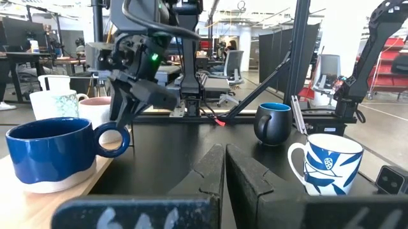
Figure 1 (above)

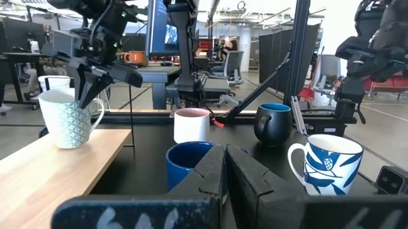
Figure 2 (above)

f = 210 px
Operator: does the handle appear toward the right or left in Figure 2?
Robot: Right
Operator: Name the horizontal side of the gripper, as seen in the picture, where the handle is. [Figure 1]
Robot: Left
